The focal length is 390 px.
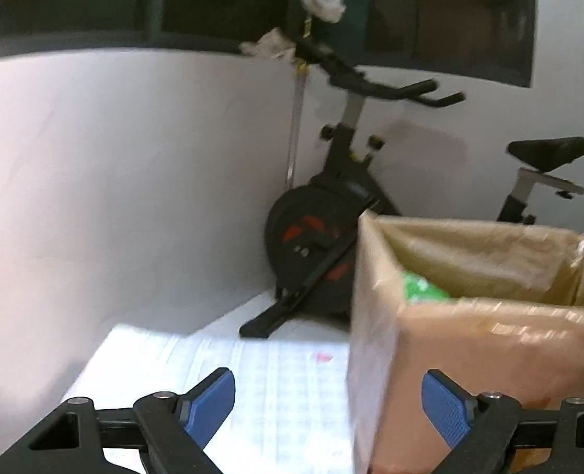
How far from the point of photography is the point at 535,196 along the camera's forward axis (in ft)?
3.87

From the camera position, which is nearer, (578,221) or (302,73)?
(578,221)

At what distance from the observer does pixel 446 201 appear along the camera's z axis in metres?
1.39

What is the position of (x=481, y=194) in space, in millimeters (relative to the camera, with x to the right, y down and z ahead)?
(686, -168, 1298)

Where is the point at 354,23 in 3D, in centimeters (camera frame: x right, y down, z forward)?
(26.3, -100.1, 160.1)

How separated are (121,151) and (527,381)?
1105mm

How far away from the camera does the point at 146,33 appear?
3.658ft

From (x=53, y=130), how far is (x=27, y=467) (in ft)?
3.37

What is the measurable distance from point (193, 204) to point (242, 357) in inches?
34.03

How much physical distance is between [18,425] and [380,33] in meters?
2.00

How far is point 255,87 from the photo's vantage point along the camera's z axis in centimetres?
143.8

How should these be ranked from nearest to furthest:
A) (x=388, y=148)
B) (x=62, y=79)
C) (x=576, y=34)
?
(x=62, y=79)
(x=576, y=34)
(x=388, y=148)

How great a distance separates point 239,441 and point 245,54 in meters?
1.44

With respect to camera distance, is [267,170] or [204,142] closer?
[204,142]

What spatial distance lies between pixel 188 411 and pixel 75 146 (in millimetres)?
1030

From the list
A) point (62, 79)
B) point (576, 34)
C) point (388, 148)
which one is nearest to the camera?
point (62, 79)

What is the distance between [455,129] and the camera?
130.4cm

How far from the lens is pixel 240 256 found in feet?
5.08

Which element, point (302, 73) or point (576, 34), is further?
point (302, 73)

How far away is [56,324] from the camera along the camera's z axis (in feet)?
3.06

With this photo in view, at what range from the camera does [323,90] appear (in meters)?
1.61

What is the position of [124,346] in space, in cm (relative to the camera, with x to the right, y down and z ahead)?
(-25.6, 15.8, 53.4)

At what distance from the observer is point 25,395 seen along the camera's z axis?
0.85m
